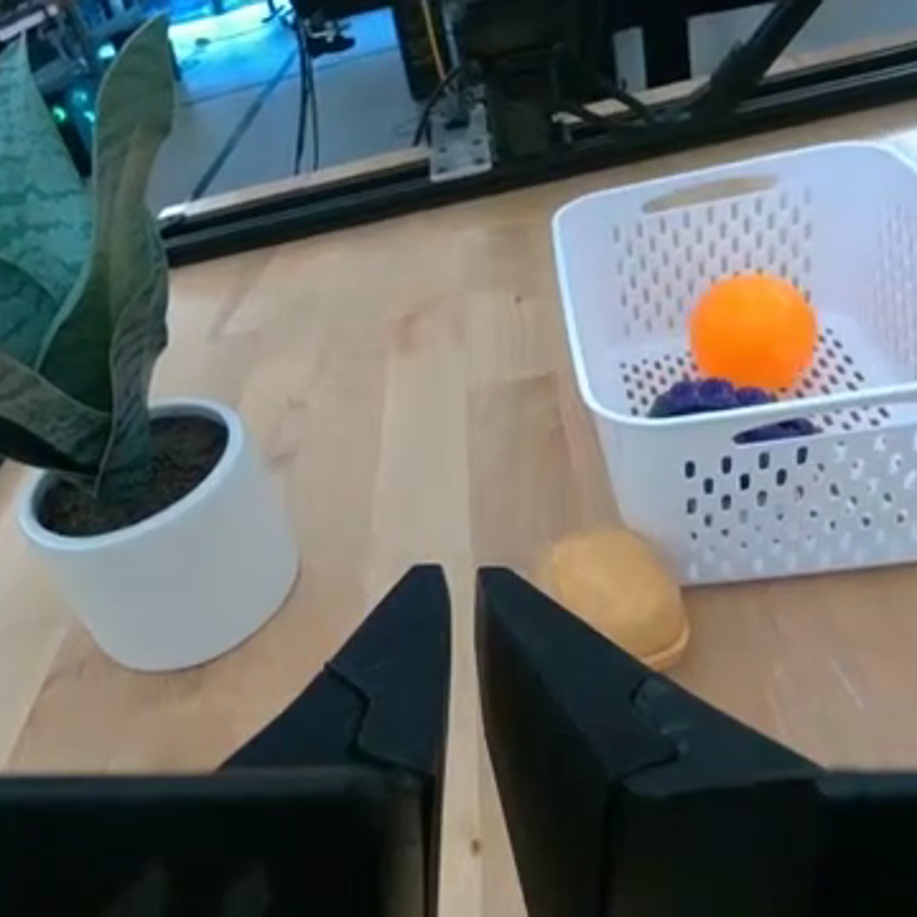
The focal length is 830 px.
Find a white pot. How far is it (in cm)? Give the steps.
Location: (171, 584)
Edges: (64, 598), (273, 482)
Size in pixels = sqrt((273 - 64)**2 + (598 - 482)**2) = 239 px
Actual size ~ 9.5 cm
Depth = focal length * actual size / size in pixels = 830 * 9.5 / 239 = 33.0 cm
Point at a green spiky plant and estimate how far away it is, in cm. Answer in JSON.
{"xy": [3, 357], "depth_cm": 25.0}
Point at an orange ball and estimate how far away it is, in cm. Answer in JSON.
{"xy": [755, 329], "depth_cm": 35.3}
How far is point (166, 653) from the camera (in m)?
0.34
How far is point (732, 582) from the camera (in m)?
0.30
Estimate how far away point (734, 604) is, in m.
0.29
